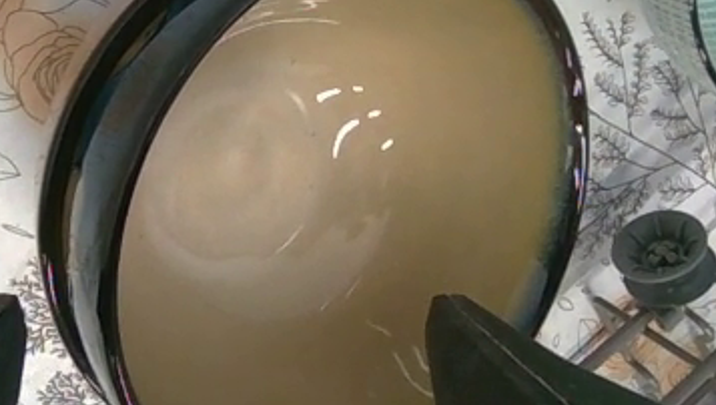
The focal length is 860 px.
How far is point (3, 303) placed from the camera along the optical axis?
0.133 meters

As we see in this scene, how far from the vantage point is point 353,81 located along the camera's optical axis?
0.659 feet

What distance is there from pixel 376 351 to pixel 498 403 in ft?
0.342

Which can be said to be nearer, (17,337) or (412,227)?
(17,337)

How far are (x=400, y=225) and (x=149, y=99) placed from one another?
0.094m

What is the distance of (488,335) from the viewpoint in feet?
0.407

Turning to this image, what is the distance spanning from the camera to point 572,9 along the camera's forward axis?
11.14 inches

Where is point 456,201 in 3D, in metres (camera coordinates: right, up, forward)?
(0.023, 0.000, 0.214)

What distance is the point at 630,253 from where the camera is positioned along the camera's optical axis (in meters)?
0.299

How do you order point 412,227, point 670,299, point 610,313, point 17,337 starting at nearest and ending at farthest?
1. point 17,337
2. point 412,227
3. point 670,299
4. point 610,313

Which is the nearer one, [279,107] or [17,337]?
[17,337]

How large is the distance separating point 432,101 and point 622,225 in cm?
15.0

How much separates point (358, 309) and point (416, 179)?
0.123 ft

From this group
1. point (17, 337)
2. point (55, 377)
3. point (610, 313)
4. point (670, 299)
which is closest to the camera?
point (17, 337)

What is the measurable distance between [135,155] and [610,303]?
0.232 m

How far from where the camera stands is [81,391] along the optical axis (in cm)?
24.7

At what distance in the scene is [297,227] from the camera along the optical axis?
0.742 feet

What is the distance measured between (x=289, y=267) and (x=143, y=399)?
7.7 centimetres

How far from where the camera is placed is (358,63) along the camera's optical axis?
0.646ft

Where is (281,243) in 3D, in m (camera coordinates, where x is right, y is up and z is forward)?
(-0.021, -0.011, 0.227)

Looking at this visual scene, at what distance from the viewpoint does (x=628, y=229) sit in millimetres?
305

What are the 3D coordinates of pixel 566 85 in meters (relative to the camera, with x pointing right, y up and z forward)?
(0.044, 0.026, 0.195)
